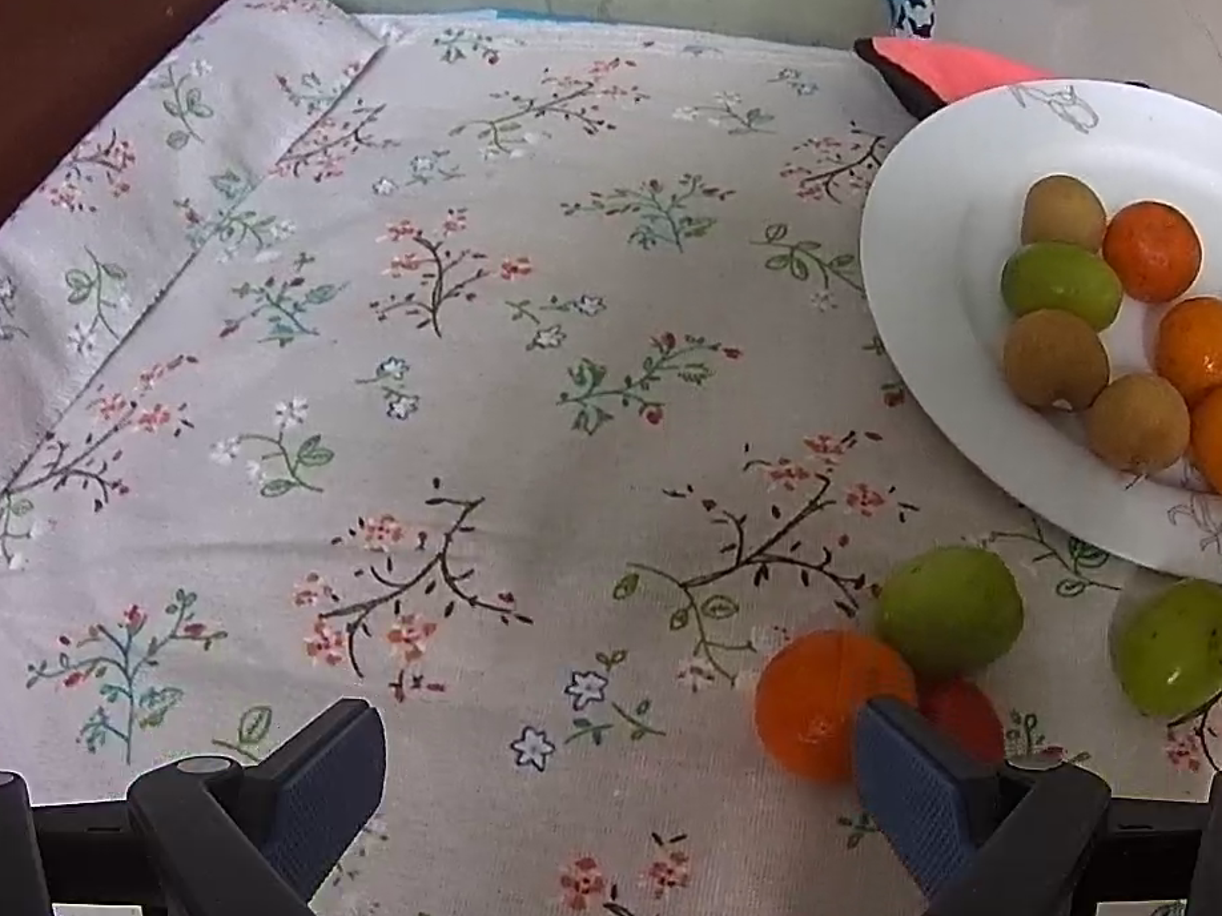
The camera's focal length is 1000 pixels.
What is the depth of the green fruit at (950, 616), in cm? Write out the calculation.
True size ≈ 2.8 cm
Endpoints: (920, 555), (976, 669)
Size in pixels = √((976 - 920)² + (669 - 555)²) = 127 px
Distance = focal length × true size / size in pixels = 1000 × 2.8 / 127 = 22.0 cm
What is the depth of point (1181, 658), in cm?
19.5
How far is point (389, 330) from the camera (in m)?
0.290
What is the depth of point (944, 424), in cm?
25.2
